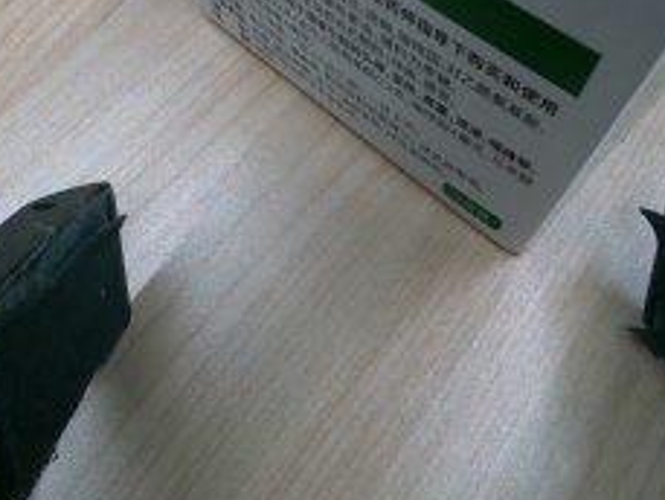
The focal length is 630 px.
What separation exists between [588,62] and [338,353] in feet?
0.185

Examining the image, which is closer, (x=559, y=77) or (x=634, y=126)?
(x=559, y=77)

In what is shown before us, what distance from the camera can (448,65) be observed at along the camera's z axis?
7.9cm

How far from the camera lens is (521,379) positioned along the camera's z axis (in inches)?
3.86

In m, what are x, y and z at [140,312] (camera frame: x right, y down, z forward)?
(-0.031, 0.010, 0.103)

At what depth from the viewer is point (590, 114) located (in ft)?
0.226

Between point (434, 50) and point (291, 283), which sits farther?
point (291, 283)

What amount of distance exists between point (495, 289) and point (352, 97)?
39 millimetres

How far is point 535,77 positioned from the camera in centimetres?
7.0

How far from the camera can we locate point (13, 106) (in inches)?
4.64

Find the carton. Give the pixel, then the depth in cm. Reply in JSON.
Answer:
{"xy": [425, 18], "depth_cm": 7.6}

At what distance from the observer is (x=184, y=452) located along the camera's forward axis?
9.5 cm

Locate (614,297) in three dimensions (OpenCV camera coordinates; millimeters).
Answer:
(46, 8, 103)

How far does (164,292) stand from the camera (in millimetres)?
104

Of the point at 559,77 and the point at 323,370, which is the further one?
the point at 323,370

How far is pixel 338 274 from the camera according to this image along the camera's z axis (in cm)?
10.4

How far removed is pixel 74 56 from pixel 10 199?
31mm

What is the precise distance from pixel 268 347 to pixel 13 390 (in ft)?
0.138
